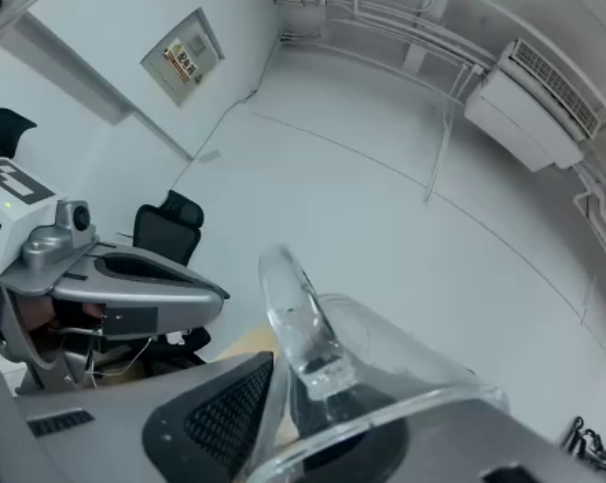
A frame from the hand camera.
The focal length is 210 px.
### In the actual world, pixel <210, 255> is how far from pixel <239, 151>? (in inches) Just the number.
35

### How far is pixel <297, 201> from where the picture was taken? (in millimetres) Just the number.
1523

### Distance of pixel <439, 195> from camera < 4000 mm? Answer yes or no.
Yes.

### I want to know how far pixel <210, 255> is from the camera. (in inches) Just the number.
58

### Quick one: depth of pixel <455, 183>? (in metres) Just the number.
1.49

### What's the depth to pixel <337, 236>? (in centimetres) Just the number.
146

